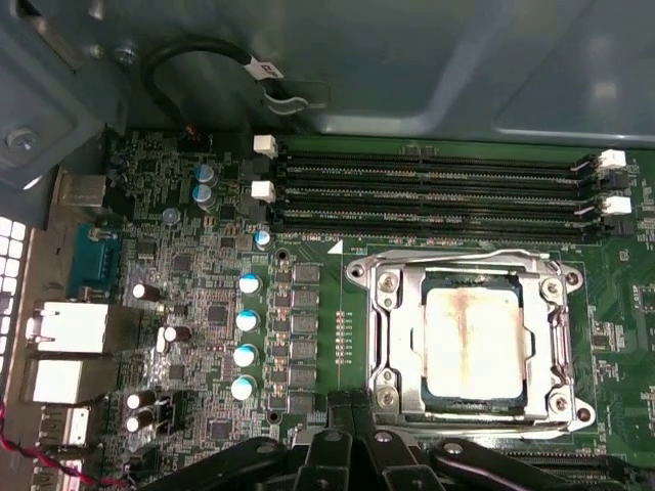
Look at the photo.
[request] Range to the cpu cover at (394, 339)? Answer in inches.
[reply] 6.5 in
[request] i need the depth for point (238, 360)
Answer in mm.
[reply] 158 mm
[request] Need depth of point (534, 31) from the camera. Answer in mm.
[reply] 122 mm
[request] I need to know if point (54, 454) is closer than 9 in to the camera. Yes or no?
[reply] yes
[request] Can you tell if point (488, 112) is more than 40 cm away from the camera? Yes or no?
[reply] no
